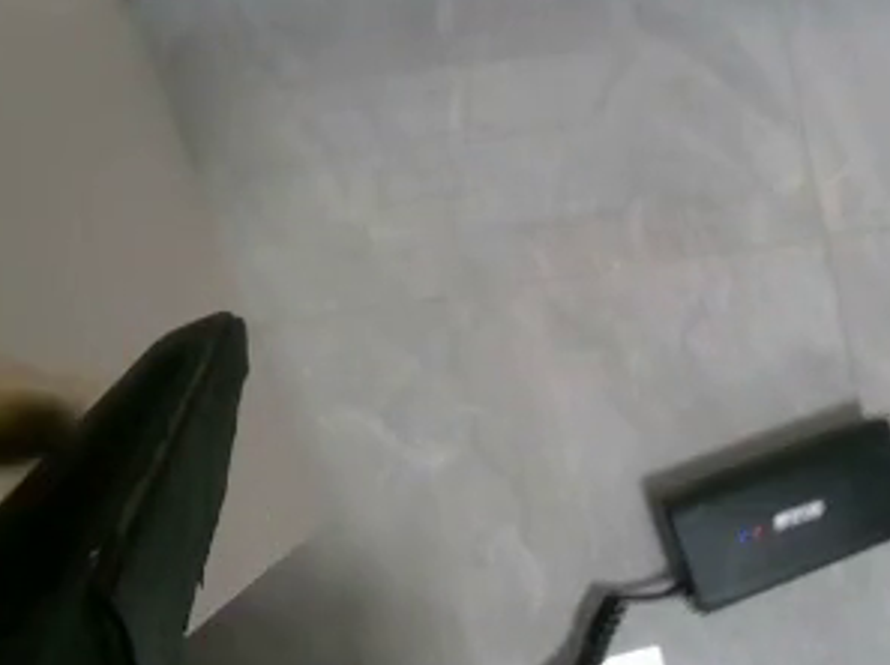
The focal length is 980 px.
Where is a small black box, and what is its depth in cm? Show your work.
Location: (810, 504)
Opposite edges: (765, 452), (810, 570)
Apparent size = √((810 − 765)² + (570 − 452)²) = 126 px
Physical size ≈ 9.7 cm
Distance from the camera = focal length × physical size ÷ apparent size = 980 × 9.7 ÷ 126 = 75.4 cm
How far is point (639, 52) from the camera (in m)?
0.797
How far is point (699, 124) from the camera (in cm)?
82.4
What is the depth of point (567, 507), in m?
0.791
